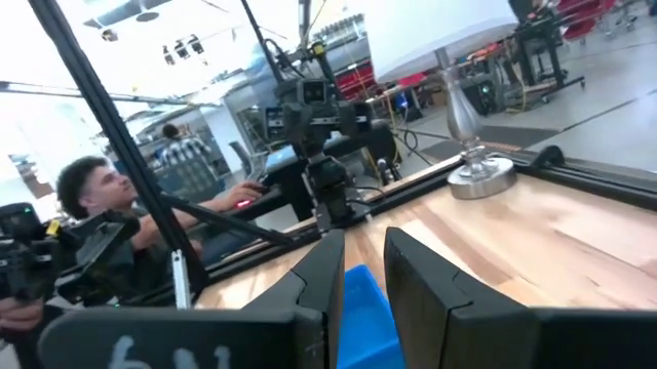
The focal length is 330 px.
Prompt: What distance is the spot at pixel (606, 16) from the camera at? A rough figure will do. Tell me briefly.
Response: 4.3 m, roughly.

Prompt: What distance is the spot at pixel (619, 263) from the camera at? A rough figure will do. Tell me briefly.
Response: 0.4 m, roughly.

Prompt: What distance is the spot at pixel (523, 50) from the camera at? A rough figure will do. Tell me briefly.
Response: 4.5 m, roughly.

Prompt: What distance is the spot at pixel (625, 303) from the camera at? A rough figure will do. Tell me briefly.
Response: 0.3 m, roughly.

